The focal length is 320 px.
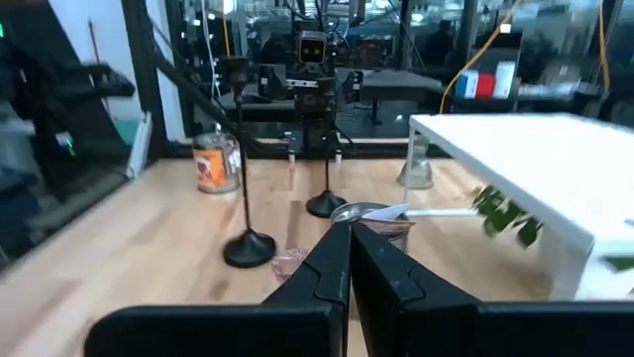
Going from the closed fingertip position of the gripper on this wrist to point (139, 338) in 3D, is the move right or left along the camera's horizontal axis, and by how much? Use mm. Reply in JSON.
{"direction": "left", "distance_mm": 31}

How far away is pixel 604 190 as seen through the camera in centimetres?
22.3

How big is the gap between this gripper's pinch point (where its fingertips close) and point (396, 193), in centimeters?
49.8

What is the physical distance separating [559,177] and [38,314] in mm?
486

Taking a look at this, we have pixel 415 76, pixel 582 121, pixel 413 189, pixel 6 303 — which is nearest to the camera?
pixel 6 303

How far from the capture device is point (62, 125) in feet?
2.284

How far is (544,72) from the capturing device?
253.7cm

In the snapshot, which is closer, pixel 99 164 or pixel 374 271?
pixel 374 271

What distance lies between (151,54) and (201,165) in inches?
10.89

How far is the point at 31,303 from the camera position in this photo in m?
0.323

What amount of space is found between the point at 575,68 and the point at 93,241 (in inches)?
126.87

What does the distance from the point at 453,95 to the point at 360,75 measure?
2.034 meters

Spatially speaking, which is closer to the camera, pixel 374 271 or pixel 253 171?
pixel 374 271

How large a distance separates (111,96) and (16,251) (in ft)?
1.849

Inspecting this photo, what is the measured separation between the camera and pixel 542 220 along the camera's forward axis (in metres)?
0.200

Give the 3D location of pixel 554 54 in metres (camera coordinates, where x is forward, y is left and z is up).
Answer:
(2.857, -2.075, 1.121)

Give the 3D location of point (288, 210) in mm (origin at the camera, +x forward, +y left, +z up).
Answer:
(524, 56, -51)

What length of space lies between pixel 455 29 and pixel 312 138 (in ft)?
9.563

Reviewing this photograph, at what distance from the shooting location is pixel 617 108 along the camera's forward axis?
107.38 inches

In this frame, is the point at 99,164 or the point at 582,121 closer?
the point at 582,121

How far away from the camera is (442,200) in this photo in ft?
1.840

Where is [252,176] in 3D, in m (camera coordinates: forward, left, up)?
(0.664, 0.146, 0.006)

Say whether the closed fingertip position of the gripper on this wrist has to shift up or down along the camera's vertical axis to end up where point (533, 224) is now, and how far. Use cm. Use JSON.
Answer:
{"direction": "down", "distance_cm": 2.9}

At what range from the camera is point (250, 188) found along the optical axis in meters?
0.604

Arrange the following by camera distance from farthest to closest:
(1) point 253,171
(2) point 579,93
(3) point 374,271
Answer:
(2) point 579,93 → (1) point 253,171 → (3) point 374,271

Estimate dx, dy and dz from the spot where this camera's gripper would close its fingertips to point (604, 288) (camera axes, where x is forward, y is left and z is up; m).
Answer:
(0.070, -0.147, -0.043)

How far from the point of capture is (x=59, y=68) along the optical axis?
70.5cm
